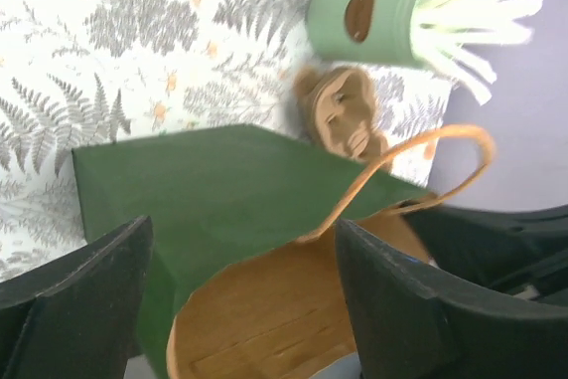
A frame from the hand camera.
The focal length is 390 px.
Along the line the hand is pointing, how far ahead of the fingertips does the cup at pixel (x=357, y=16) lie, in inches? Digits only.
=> 13.4
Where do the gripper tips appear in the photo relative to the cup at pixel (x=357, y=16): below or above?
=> below
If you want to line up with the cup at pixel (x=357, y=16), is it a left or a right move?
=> right
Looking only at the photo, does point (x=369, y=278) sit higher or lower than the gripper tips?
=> lower
